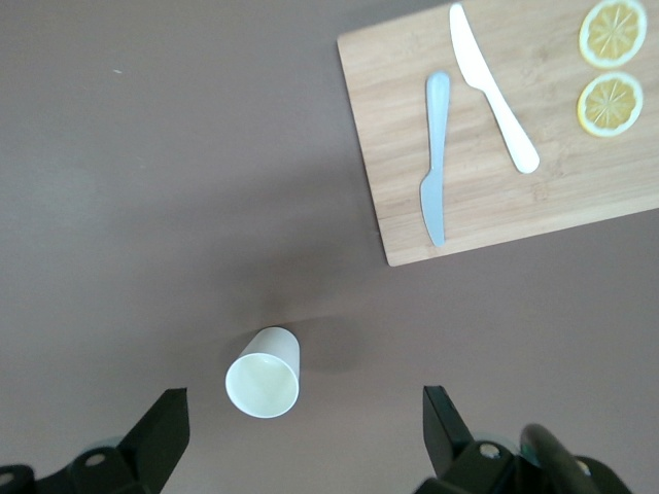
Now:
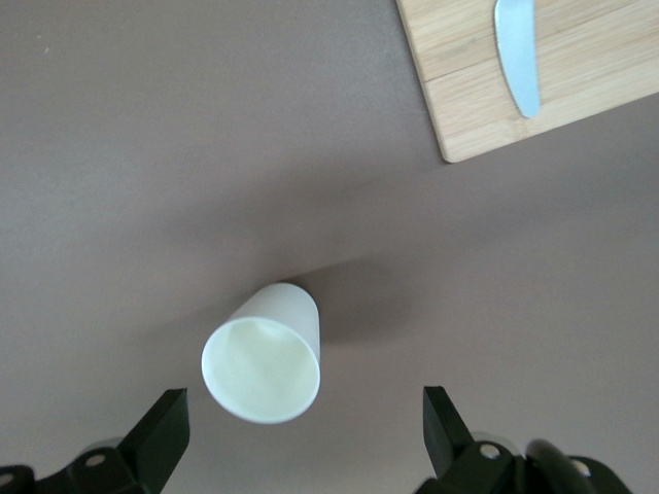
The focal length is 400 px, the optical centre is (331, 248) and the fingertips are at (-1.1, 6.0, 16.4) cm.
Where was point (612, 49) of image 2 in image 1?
[485, 215]
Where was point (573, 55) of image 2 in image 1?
[463, 215]
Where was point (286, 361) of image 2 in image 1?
[276, 379]
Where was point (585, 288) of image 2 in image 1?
[471, 348]
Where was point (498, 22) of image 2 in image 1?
[422, 192]
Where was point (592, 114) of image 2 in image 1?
[473, 248]
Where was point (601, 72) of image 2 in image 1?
[479, 226]
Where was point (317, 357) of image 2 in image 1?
[297, 377]
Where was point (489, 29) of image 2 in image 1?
[417, 195]
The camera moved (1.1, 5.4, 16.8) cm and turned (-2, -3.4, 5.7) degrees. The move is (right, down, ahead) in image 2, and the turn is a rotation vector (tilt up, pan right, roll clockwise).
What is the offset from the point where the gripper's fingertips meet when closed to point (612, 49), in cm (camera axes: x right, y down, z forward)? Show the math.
In image 1: (485, 215)
Lens distortion: small
Corrected for the turn = (485, 215) rotated by (2, 3.4, -5.7) degrees = (509, 183)
Parallax in y = 183 − 49 = 134 px
Pixels from centre = 183 − 248 = -65 px
Depth = (focal length × move down − pixels from centre × move ahead) ÷ parallax = (400 × 5.4 − (-65) × 16.8) ÷ 134 = (2160 − (-1092)) ÷ 134 = 3252 ÷ 134 = 24.3 cm
Right of the camera ≈ 17.3 cm
Down from the camera ≈ -12.2 cm
From the fingertips = (right, down, depth) − fingertips = (17.3, -12.2, 24.3) − (-1.1, 6.0, 16.4) = (18.4, -18.2, 7.9) cm
Would the fingertips close on that exact spot? no
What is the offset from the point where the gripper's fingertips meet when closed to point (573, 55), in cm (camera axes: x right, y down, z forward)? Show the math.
In image 1: (463, 215)
Lens distortion: small
Corrected for the turn = (463, 215) rotated by (2, 3.4, -5.7) degrees = (486, 186)
Parallax in y = 186 − 55 = 131 px
Pixels from centre = 186 − 248 = -62 px
Depth = (focal length × move down − pixels from centre × move ahead) ÷ parallax = (400 × 5.4 − (-62) × 16.8) ÷ 131 = (2160 − (-1041.6)) ÷ 131 = 3201.6 ÷ 131 = 24.4 cm
Right of the camera ≈ 14.9 cm
Down from the camera ≈ -12.0 cm
From the fingertips = (right, down, depth) − fingertips = (14.9, -12.0, 24.4) − (-1.1, 6.0, 16.4) = (16.0, -18.0, 8.0) cm
Would the fingertips close on that exact spot? no
